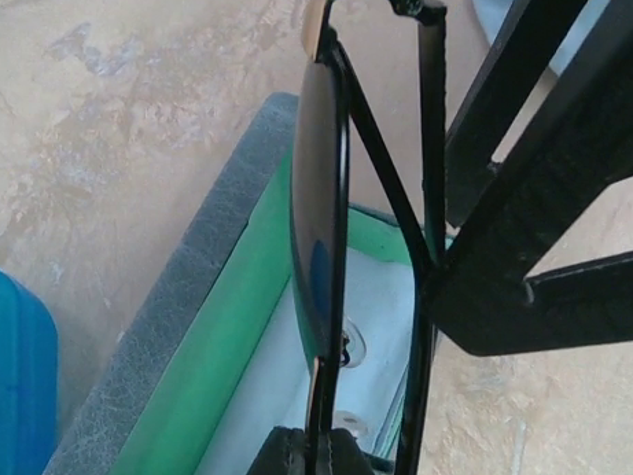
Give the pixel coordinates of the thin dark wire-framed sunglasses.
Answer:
(317, 214)

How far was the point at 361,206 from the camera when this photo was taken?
23.4 centimetres

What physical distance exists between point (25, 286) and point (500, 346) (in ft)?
0.79

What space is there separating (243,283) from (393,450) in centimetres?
8.8

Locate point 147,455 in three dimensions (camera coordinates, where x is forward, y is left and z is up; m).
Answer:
(0.151, 0.049, -0.063)

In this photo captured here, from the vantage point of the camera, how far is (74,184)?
0.28 metres

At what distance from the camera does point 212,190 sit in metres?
0.17

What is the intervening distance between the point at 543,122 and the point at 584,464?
175 mm

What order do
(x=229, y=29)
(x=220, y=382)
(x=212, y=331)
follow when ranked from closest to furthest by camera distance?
(x=212, y=331)
(x=220, y=382)
(x=229, y=29)

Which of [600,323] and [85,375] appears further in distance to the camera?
[85,375]

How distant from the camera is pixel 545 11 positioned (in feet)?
0.34

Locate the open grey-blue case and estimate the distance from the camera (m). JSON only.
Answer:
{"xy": [139, 391], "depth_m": 0.139}

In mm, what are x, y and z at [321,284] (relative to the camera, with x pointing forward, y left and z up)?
(89, -1, -8)

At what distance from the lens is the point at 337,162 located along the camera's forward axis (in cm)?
8.6

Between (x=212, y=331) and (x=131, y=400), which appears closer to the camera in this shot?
(x=131, y=400)

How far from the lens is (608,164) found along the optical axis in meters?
0.06

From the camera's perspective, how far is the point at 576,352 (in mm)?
212

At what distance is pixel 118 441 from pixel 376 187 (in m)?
0.17

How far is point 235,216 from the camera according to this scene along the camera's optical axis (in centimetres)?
16.2
